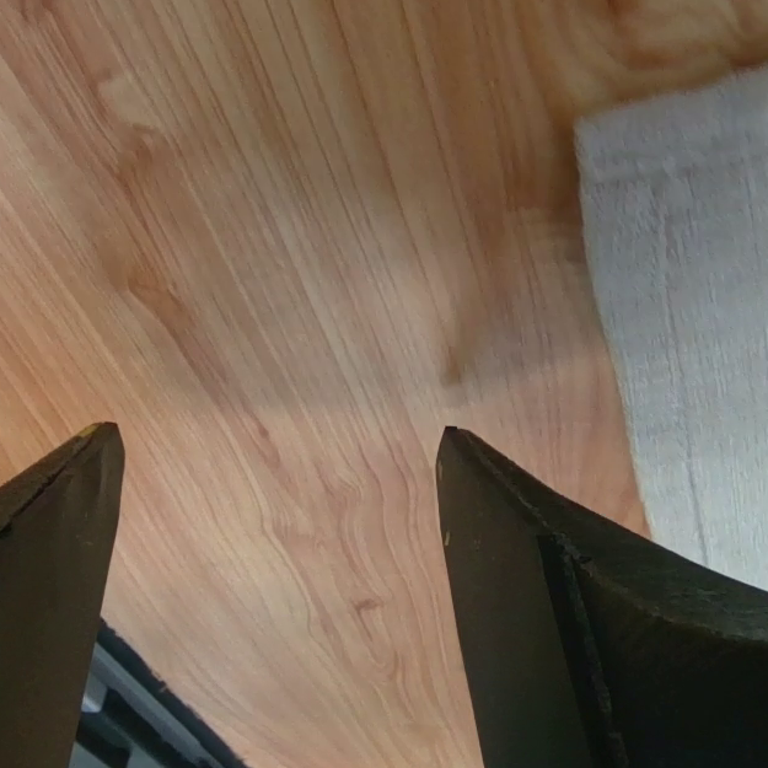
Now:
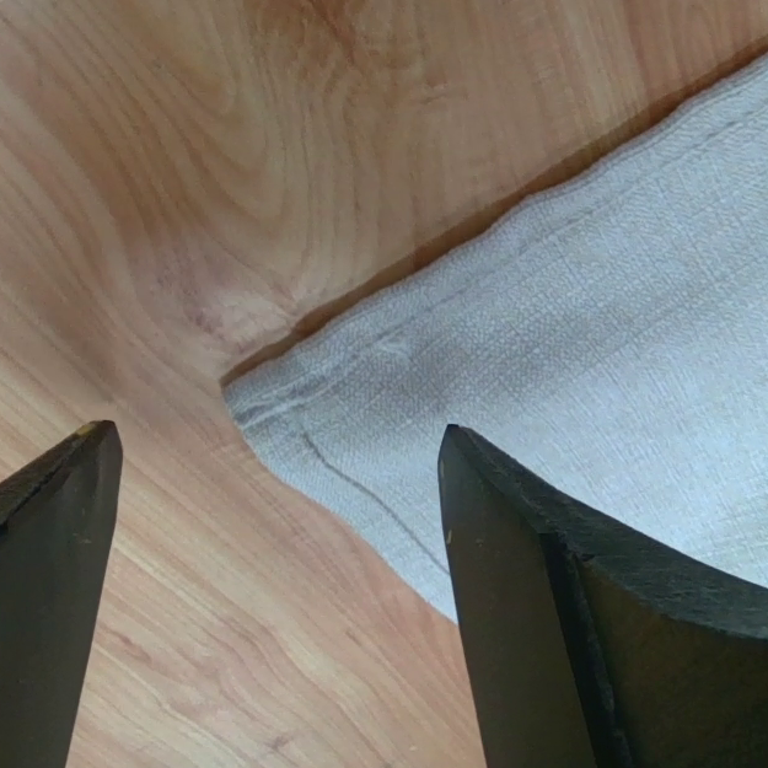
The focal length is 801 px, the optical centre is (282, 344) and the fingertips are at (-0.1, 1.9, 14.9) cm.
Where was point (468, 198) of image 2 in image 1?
out of view
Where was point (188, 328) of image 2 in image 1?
[592, 6]
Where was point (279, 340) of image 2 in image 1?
[694, 68]
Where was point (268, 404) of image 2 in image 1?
[650, 153]
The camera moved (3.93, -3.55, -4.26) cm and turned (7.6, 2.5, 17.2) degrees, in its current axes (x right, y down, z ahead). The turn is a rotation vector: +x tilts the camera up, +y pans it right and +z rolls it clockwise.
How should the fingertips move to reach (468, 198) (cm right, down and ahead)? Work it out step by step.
Match in image 1: out of view, so can't triangulate
Estimated depth ≈ 13.8 cm
Right of the camera = (x - centre x) · depth / focal length = (468 - 282) · 13.8 / 801 = 3.2 cm
Down from the camera = (y - centre y) · depth / focal length = (198 - 344) · 13.8 / 801 = -2.5 cm
Offset = (right, down, depth) - fingertips = (3.2, -2.5, 13.8) - (-0.1, 1.9, 14.9) = (3.3, -4.4, -1.1) cm
If I closed now, would that point be between the fingertips? no
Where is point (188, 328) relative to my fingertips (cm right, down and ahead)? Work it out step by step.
Match in image 1: (592, 6)
Lens distortion: small
Without the rotation = (592, 6) rotated by (-7.6, -2.5, -17.2) degrees = (448, 62)
Parallax in y = 62 - 328 = -266 px
Pixels from centre = 62 - 344 = -282 px
Depth = (focal length · move down - pixels from centre · move ahead) / parallax = (801 · (-3.55) - (-282) · (-4.26)) / (-266) = (-2843.55 - 1201.32) / (-266) = -4044.87 / (-266) = 15.2 cm
Right of the camera = (x - centre x) · depth / focal length = (188 - 282) · 15.2 / 801 = -1.8 cm
Down from the camera = (y - centre y) · depth / focal length = (328 - 344) · 15.2 / 801 = -0.3 cm
Offset = (right, down, depth) - fingertips = (-1.8, -0.3, 15.2) - (-0.1, 1.9, 14.9) = (-1.7, -2.2, 0.3) cm
If I closed now, would that point be between the fingertips? no
